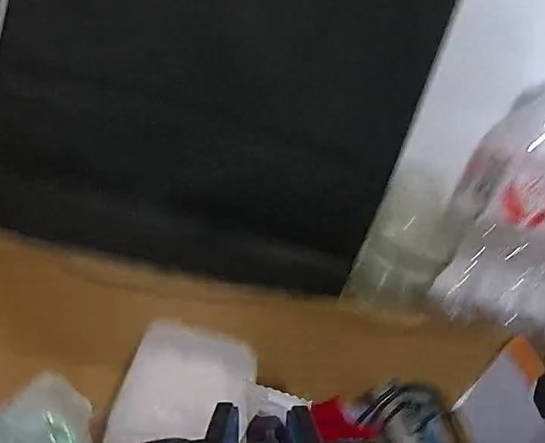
**Question:** What's the camera depth reading for the spot at pixel [231, 351]? Roughly is fine. Use a full sentence.
**Answer:** Seen from the camera, the spot at pixel [231, 351] lies at a depth of 289 mm.

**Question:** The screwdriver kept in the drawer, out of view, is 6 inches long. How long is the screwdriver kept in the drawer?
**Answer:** 6 inches

**Question:** How far away from the viewer does the spot seen at [31, 431] sit? Roughly is fine. Use a full sentence.
**Answer:** In camera coordinates, the spot seen at [31, 431] has a depth of 193 mm.

**Question:** how much further back is the spot at pixel [362, 90] compared to the spot at pixel [153, 436]
Roughly is fine. Use a full sentence.
**Answer:** Behind the spot at pixel [153, 436], at a greater camera distance, sits the spot at pixel [362, 90], by 83 mm.

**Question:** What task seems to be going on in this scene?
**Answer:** The gripper seems to be picking up or moving small items on a cluttered table.

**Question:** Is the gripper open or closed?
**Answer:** The gripper's fingers are apart, so it is at least partly open.

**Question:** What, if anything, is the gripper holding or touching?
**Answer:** It seems to have a crumpled white and dark item at its fingertips, though whether it is gripped is unclear.

**Question:** Checking: how far is the spot at pixel [146, 106] from my camera right now? Roughly is fine. Use a full sentence.
**Answer:** The spot at pixel [146, 106] is at a depth of 322 mm.

